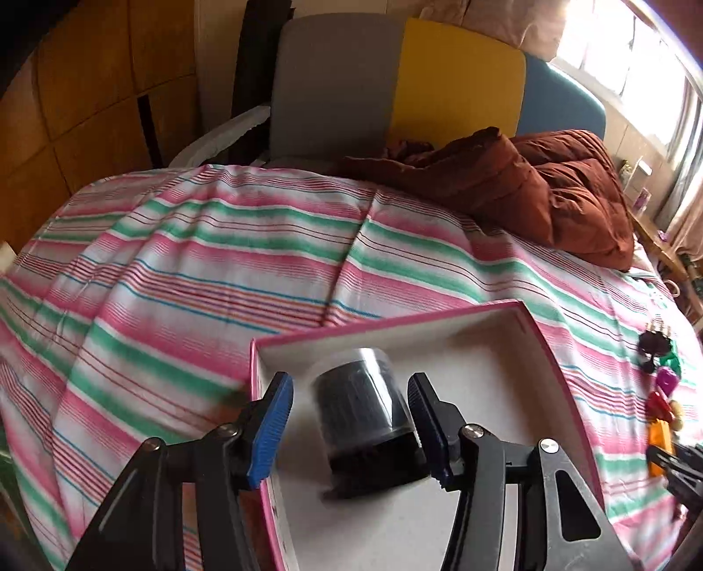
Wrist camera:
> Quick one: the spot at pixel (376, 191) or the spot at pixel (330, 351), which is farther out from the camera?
spot at pixel (376, 191)
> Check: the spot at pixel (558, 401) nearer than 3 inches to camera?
no
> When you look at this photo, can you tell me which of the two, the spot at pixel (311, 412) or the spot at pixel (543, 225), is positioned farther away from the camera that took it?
spot at pixel (543, 225)
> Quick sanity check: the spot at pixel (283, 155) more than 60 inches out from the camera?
no
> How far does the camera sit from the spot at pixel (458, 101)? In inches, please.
22
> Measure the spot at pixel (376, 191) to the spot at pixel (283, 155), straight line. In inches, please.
26
